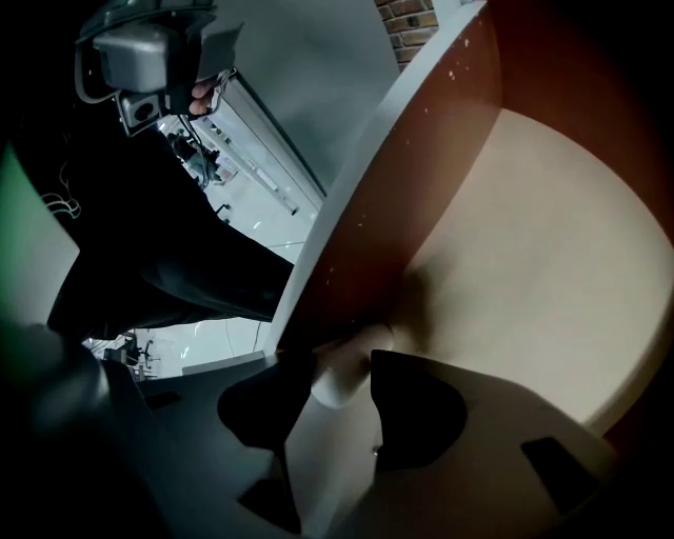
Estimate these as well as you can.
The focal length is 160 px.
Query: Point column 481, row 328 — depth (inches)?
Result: about 4.2in
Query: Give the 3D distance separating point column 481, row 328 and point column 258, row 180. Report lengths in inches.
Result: about 43.7in
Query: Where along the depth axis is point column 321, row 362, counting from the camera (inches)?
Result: about 4.0in
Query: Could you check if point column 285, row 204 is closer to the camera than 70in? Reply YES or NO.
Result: YES
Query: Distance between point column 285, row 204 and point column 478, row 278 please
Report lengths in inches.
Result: about 41.9in
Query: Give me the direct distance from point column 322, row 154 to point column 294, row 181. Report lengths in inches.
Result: about 4.2in
